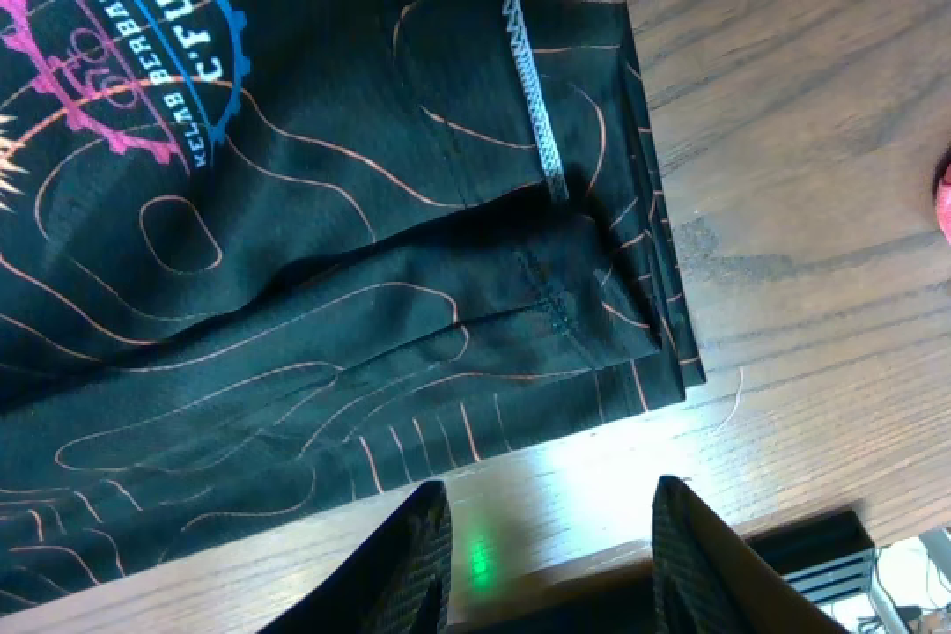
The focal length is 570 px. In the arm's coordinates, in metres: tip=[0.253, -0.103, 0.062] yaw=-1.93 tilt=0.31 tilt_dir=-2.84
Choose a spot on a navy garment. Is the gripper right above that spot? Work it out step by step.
Navy garment: at (312, 314)
Going straight down, the gripper lands at: (502, 309)
Offset right in the image ≈ -0.045 m
Offset up in the image ≈ 0.001 m
Image right, in the arm's axes = (cos(yaw), sin(yaw)) = (cos(-1.93), sin(-1.93)) = (-0.352, -0.936)
Image up, in the arm's axes = (-sin(yaw), cos(yaw)) = (0.936, -0.352)
Move = offset right × image right + offset up × image up = -0.045 × (-0.352, -0.936) + 0.001 × (0.936, -0.352) = (0.017, 0.042) m
Goal = tip + move = (0.253, -0.103) + (0.017, 0.042) = (0.270, -0.061) m
Distance to move = √(0.017² + 0.042²) = 0.045 m
Lined up (within 0.02 m)? 0.045 ≥ 0.02, so no
